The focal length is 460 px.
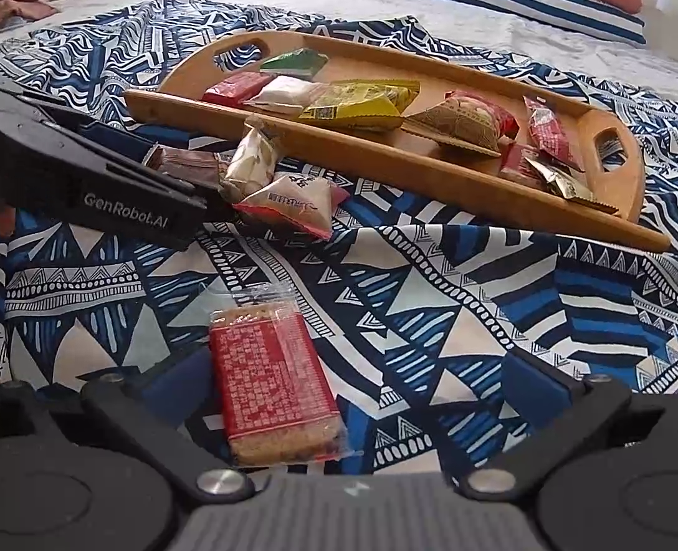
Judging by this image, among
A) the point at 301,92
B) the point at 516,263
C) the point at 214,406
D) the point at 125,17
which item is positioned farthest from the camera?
the point at 125,17

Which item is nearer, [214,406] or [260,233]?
[214,406]

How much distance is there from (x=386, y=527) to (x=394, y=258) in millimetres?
170

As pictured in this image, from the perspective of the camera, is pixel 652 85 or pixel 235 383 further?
pixel 652 85

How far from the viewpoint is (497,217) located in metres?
0.248

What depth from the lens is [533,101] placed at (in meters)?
0.382

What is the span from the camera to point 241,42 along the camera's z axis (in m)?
0.393

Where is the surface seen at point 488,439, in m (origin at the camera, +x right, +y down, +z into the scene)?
(0.049, 0.055, 0.142)

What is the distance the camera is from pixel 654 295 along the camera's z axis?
21.2cm

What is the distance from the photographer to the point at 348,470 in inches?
5.18

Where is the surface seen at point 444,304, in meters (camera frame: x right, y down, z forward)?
(0.045, 0.013, 0.195)

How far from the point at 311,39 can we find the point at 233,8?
0.376 meters

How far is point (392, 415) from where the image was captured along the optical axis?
147 millimetres

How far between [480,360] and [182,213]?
4.85 inches

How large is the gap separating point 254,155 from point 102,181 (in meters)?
0.120

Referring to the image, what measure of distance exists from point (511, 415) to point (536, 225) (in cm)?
12.9

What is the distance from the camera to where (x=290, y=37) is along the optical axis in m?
0.454

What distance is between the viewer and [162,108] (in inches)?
11.75

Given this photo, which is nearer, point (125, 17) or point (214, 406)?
point (214, 406)

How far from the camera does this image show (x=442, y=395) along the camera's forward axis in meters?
0.155

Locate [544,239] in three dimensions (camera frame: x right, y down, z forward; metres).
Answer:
(0.100, -0.016, 0.212)

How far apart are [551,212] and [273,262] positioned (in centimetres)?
15.0

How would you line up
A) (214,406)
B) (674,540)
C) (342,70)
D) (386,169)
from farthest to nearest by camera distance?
(342,70) > (386,169) > (214,406) > (674,540)
